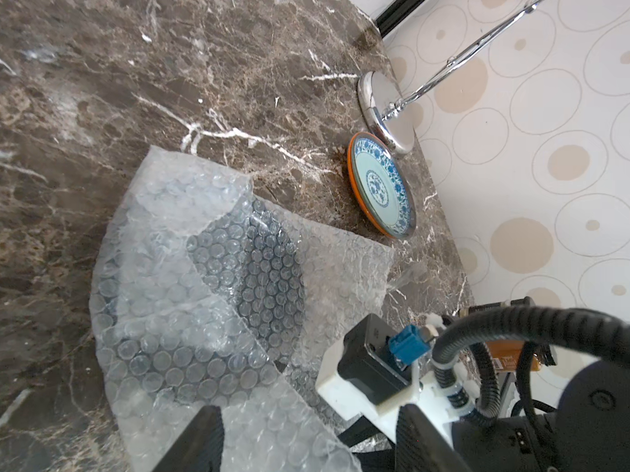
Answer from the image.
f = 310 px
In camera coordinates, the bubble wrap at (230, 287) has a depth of 23cm.
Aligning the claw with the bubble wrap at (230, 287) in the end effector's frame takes 6cm to the left and 4cm down.
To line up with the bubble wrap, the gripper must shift left.
